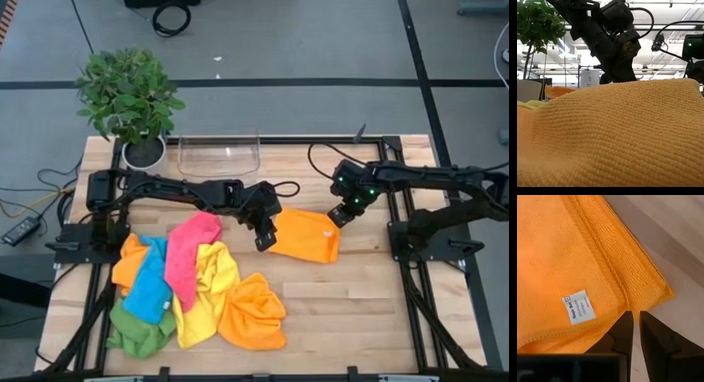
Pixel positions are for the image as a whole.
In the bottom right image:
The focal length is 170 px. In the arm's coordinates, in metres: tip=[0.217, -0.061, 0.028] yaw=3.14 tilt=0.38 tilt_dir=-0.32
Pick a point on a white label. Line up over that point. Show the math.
White label: at (580, 308)
Spot straight below the gripper: (648, 303)
Error right in the image: about -0.054 m
Error up in the image: about -0.006 m
Image right, in the arm's axes = (cos(yaw), sin(yaw)) = (cos(3.14), sin(3.14)) = (-1.000, 0.002)
Image up, in the arm's axes = (-sin(yaw), cos(yaw)) = (-0.002, -1.000)
Move = error right * image right + error up * image up = -0.054 * (-1.000, 0.002) + (-0.006) * (-0.002, -1.000) = (0.054, 0.006) m
Target = tip + move = (0.217, -0.061) + (0.054, 0.006) = (0.271, -0.055) m
Length of the move = sqrt(0.054^2 + 0.006^2) = 0.054 m
Already lined up (within 0.02 m)? 0.054 >= 0.02, so no
